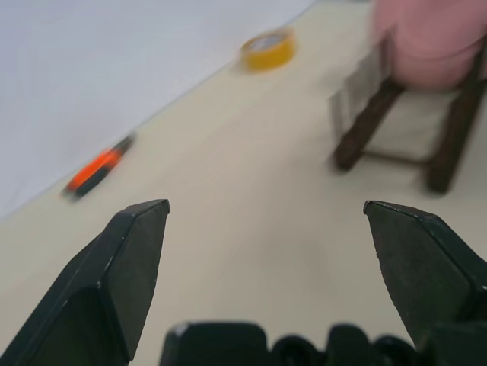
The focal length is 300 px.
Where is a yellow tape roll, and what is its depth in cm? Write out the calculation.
Location: (268, 51)
Endpoints: (242, 57), (295, 44)
Span in the image = sqrt((295 - 242)^2 + (57 - 44)^2) = 55 px
Physical span: about 10.8 cm
Distance = focal length * physical span / span in the image = 300 * 10.8 / 55 = 58.9 cm
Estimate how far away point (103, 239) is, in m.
0.07
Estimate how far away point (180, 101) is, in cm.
61.5
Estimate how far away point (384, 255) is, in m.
0.09
